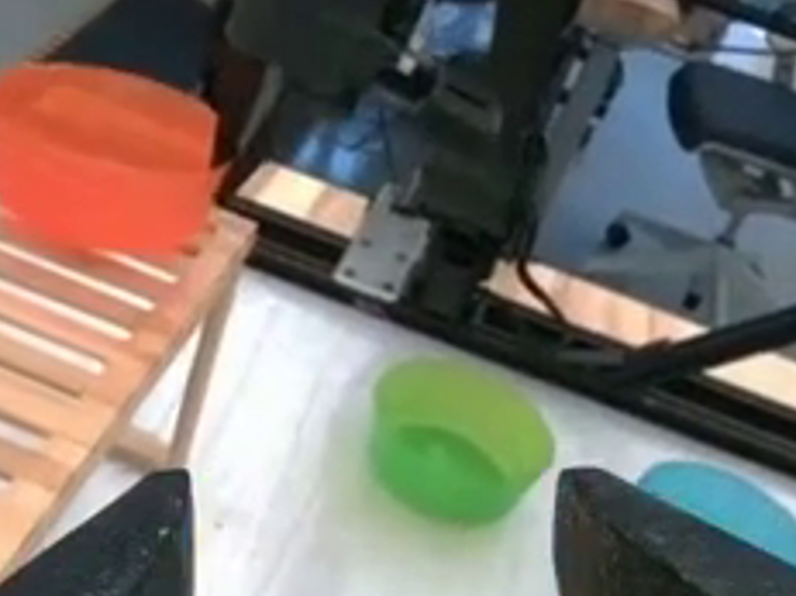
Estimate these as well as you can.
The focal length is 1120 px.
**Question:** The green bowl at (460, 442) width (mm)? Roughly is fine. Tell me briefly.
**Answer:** Somewhere near 117 millimetres.

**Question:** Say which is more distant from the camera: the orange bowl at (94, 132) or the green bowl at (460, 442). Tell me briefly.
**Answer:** The green bowl is further.

